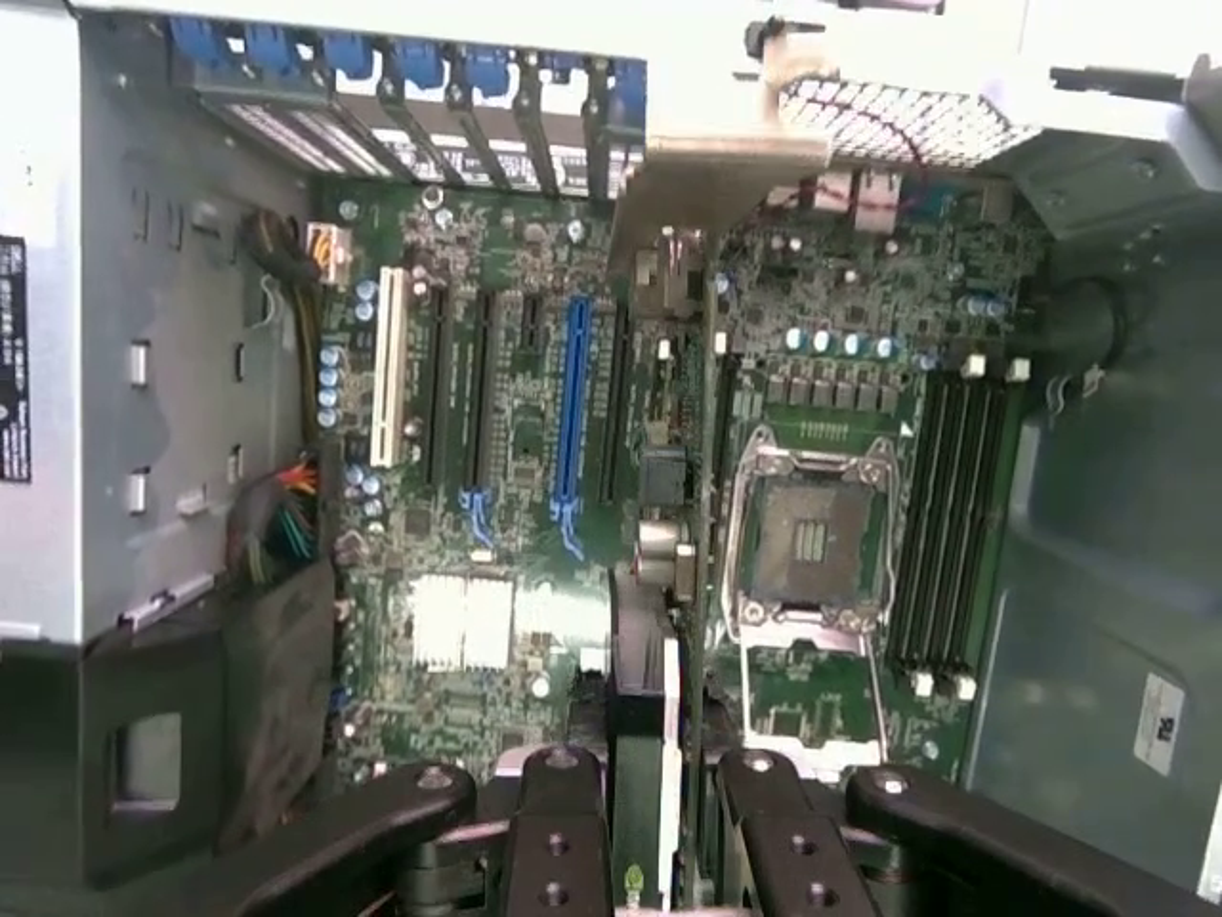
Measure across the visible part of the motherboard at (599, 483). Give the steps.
Physical size ≈ 30.5 cm
Edge pixels: (345, 480), (1007, 488)
Size in the image = sqrt((1007 - 345)^2 + (488 - 480)^2) = 662 px
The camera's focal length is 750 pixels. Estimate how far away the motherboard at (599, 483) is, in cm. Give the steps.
Depth = focal length * physical size / size in the image = 750 * 30.5 / 662 = 34.6 cm
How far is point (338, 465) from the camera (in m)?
0.339
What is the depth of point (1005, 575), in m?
0.348
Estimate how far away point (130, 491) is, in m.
0.221
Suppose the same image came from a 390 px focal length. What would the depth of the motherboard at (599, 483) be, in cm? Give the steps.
Depth = focal length * physical size / size in the image = 390 * 30.5 / 662 = 18.0 cm
